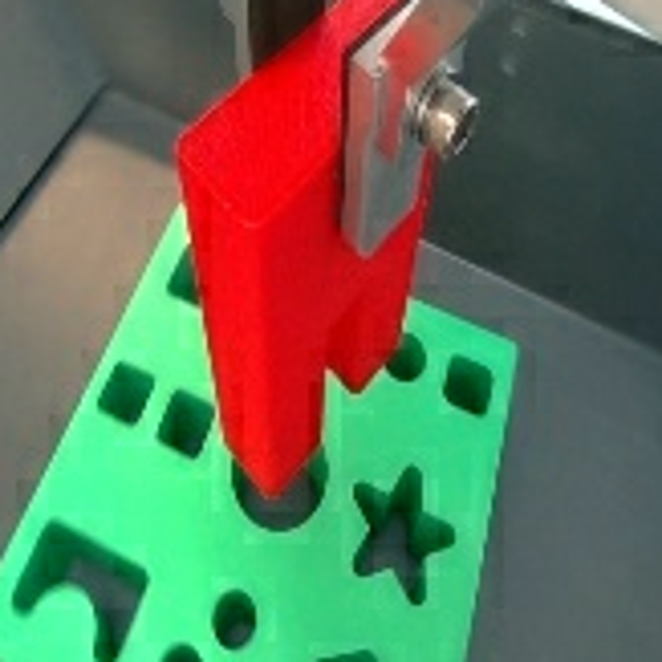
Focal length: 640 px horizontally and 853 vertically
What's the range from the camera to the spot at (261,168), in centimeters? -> 13.6 centimeters.
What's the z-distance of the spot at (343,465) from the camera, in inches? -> 13.9 inches.
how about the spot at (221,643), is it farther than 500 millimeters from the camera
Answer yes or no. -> No.
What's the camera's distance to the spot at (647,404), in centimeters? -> 43.7 centimeters.
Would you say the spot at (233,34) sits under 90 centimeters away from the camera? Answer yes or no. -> Yes.
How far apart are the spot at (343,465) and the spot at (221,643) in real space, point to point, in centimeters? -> 9.5 centimeters.
